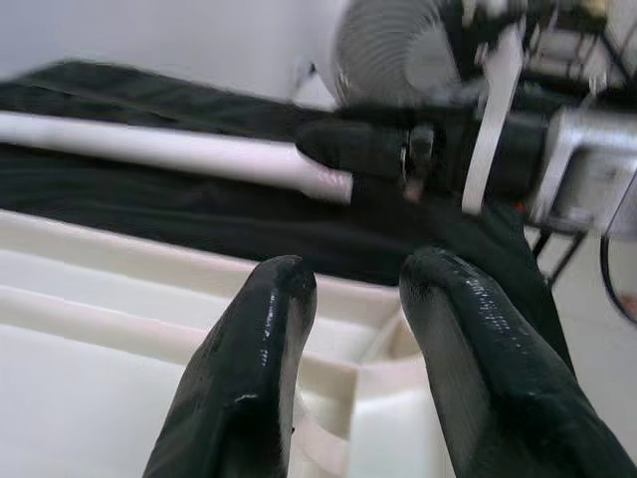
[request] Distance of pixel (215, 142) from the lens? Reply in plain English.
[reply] Roughly 0.308 meters from the viewpoint.
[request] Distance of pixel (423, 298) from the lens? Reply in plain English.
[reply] Roughly 0.086 meters from the viewpoint.
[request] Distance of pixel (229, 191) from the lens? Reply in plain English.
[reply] Roughly 0.321 meters from the viewpoint.
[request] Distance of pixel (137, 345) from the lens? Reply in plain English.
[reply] Roughly 0.205 meters from the viewpoint.
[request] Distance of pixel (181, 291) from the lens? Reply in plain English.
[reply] Roughly 0.238 meters from the viewpoint.
